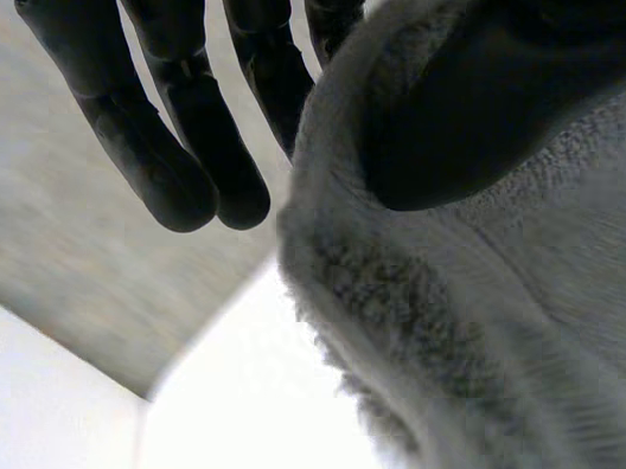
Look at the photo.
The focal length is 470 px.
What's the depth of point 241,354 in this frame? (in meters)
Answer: 0.53
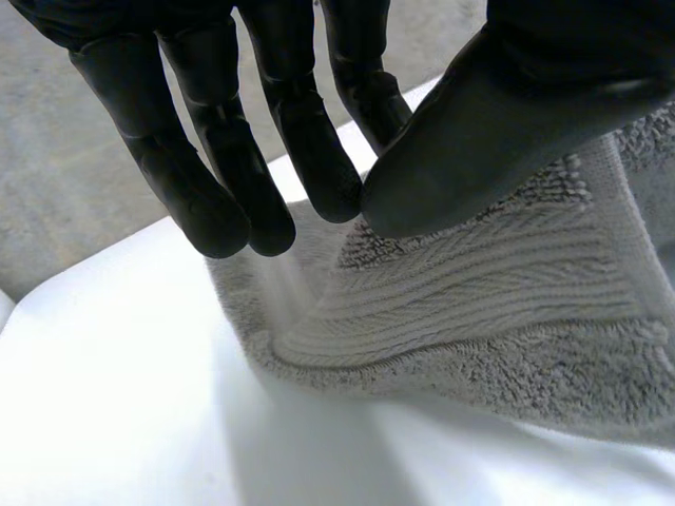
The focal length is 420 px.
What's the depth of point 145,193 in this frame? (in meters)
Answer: 0.57
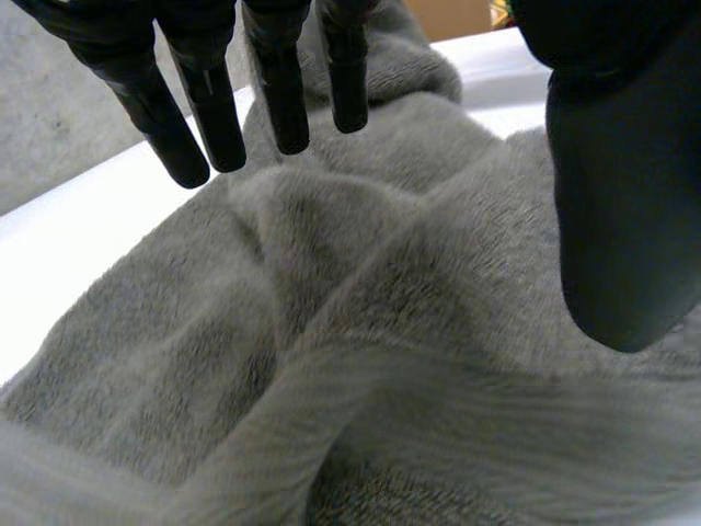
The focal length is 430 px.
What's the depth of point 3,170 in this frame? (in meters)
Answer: 0.62
